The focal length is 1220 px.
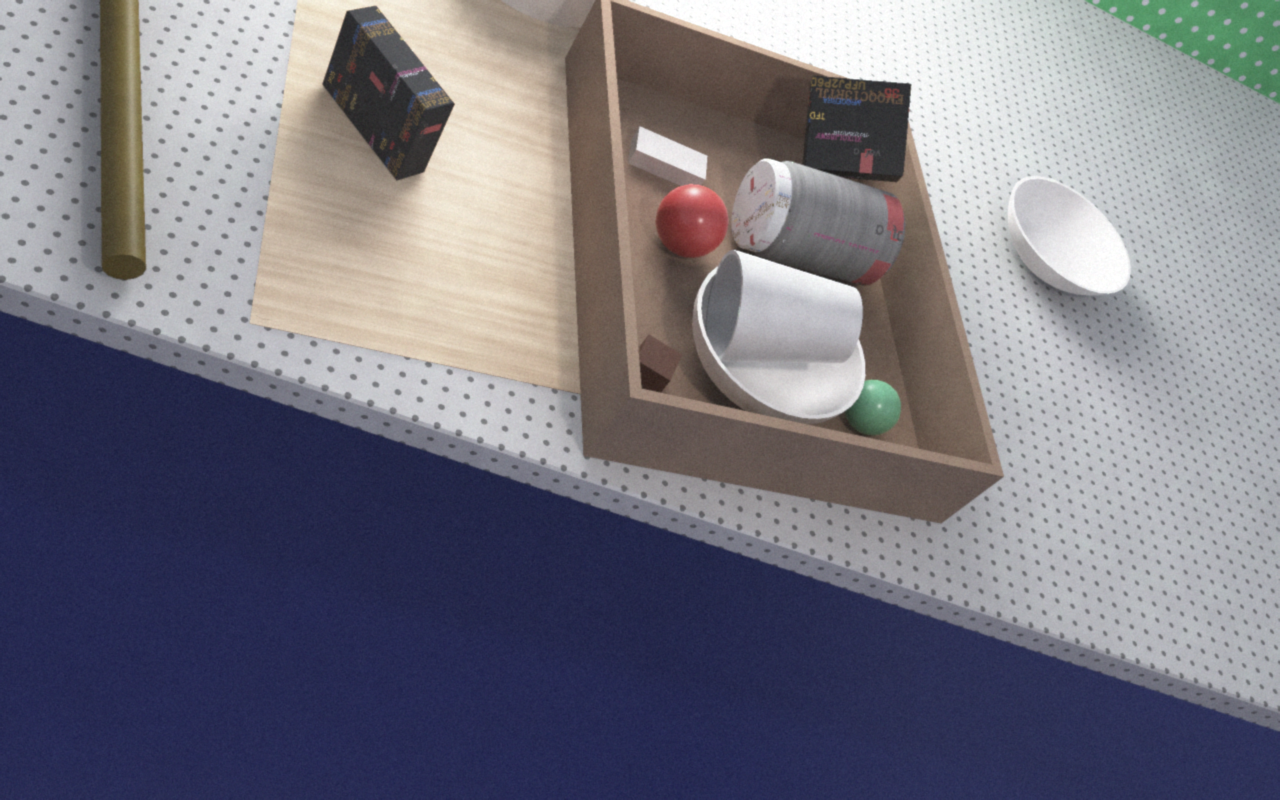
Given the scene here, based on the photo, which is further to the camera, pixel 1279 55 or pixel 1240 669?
pixel 1279 55

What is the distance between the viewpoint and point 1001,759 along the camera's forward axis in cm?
164.1

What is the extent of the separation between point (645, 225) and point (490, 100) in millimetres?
160

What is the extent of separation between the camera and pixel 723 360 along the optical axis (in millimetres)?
872

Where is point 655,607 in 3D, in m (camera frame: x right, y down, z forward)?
(0.019, 0.259, 1.529)

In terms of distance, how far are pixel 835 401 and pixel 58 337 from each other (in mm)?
922

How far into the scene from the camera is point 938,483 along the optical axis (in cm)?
89.0

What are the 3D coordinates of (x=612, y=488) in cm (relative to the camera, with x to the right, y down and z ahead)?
(-1.9, 6.0, 82.5)

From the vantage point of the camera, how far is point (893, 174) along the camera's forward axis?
3.269 feet

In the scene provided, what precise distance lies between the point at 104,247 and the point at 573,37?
1.589 ft

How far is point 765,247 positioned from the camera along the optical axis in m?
0.975

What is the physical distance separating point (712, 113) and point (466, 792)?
745 mm

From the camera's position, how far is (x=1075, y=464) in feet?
3.465

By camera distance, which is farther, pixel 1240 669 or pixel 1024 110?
pixel 1024 110

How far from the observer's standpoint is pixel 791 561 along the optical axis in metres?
0.878

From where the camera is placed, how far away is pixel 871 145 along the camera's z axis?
0.997 meters

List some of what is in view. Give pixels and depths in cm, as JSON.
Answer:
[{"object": "box", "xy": [857, 128], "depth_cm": 99.8}, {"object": "bowl", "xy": [1066, 238], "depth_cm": 123.5}]
